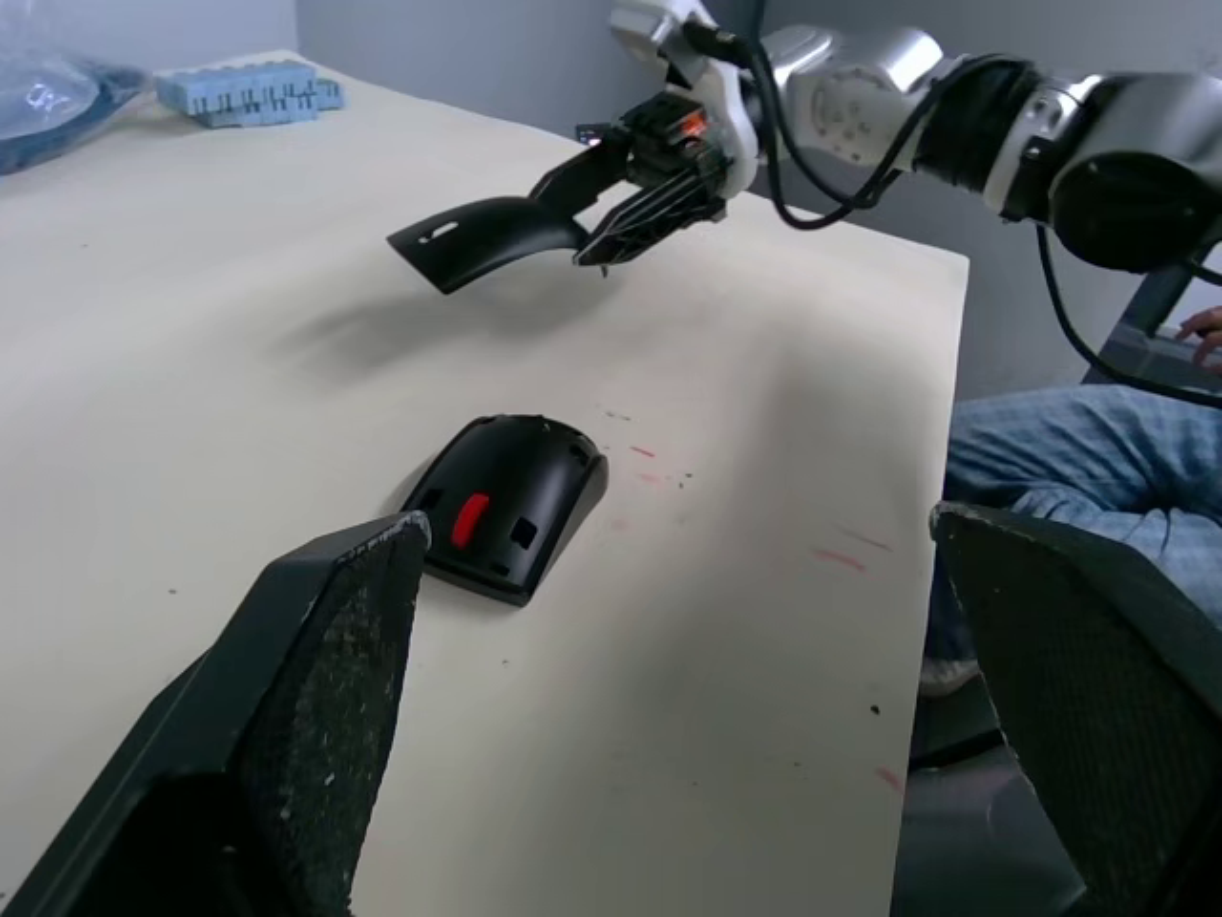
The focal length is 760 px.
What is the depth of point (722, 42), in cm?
35.3
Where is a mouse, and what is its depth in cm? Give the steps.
Location: (516, 482)
Endpoints: (437, 454), (563, 544)
Span in the image = √((563 − 437)² + (544 − 454)²) = 155 px
Actual span ≈ 5.7 cm
Distance = focal length × actual span / span in the image = 760 × 5.7 / 155 = 27.9 cm
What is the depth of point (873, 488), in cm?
35.0
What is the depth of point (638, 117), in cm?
41.2
